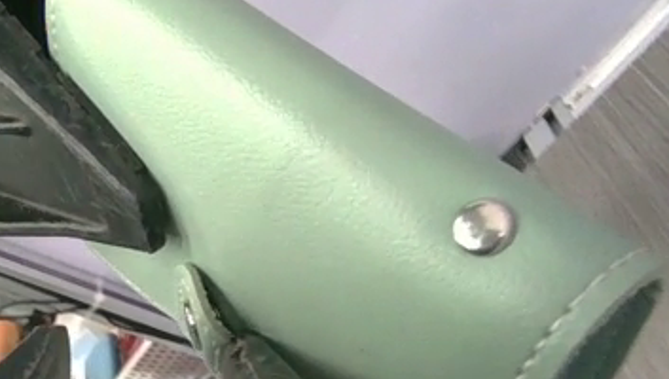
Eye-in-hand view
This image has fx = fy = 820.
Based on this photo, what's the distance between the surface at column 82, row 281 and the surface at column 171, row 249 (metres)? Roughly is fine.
Approx. 0.65 m.
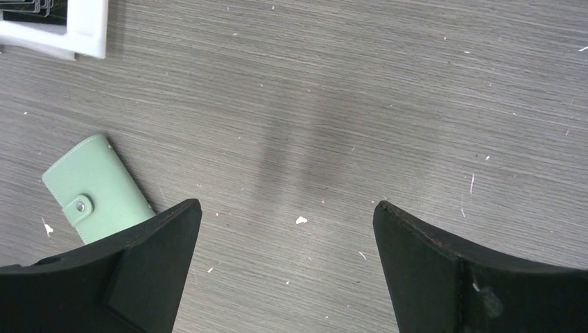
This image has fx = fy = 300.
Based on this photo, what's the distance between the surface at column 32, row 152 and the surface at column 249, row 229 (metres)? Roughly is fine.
Approx. 0.25 m.
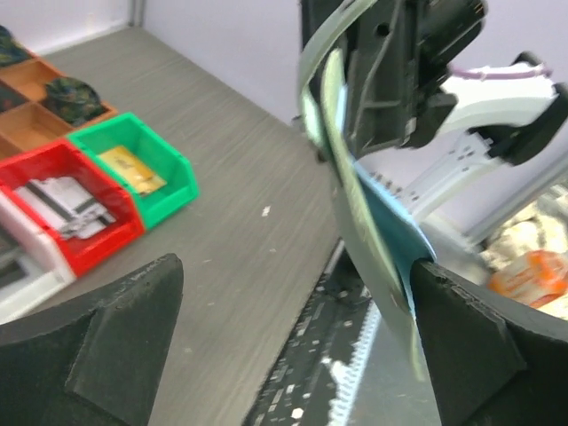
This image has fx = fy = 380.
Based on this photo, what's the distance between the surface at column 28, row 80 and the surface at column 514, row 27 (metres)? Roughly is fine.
Approx. 0.86 m.
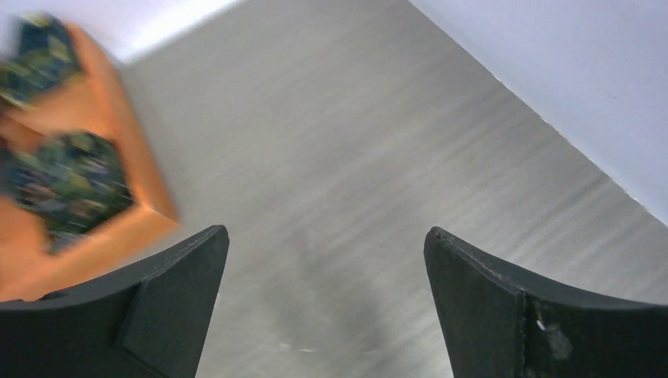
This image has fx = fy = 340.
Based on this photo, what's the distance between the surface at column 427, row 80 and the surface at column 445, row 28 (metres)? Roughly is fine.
Approx. 0.07 m.
